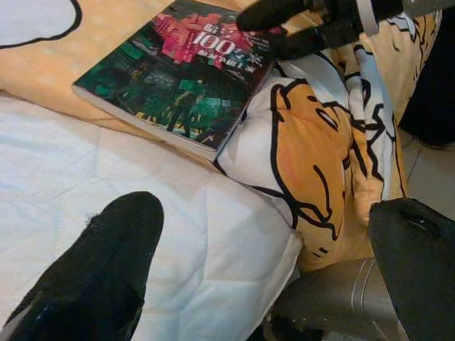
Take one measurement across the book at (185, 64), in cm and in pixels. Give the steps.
True size: about 12.6 cm
Edges: (131, 37), (249, 97)
Size in the image = sqrt((249 - 131)^2 + (97 - 37)^2) = 132 px
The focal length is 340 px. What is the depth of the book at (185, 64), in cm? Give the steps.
Distance = focal length * true size / size in the image = 340 * 12.6 / 132 = 32.5 cm
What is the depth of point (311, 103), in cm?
33.3
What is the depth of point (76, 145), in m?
0.276
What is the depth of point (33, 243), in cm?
23.1
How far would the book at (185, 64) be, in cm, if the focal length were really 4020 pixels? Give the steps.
Distance = focal length * true size / size in the image = 4020 * 12.6 / 132 = 383.7 cm
